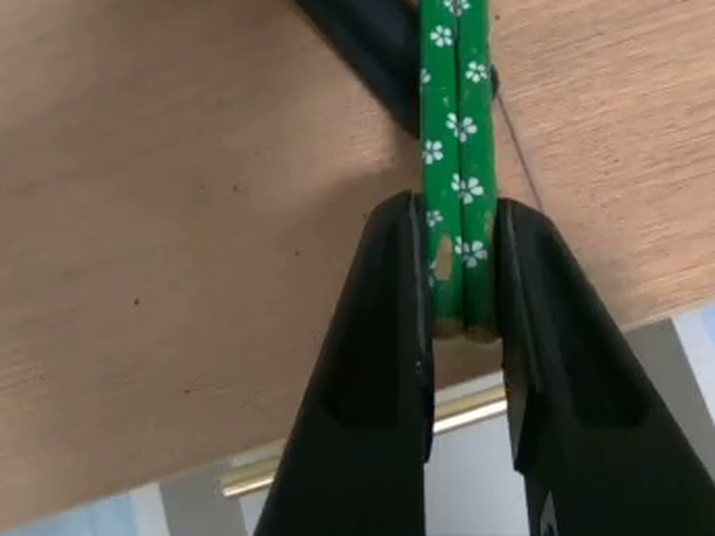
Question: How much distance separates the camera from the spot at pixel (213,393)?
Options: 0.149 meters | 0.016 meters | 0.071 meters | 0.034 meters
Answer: 0.149 meters

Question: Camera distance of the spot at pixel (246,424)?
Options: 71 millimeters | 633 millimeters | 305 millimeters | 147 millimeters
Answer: 147 millimeters

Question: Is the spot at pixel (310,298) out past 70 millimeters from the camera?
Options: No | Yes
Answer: Yes

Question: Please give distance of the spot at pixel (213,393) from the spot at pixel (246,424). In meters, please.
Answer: 0.010 meters

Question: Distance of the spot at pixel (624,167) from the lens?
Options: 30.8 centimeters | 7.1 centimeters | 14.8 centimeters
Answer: 14.8 centimeters

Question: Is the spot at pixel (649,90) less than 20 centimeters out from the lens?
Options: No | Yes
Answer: Yes

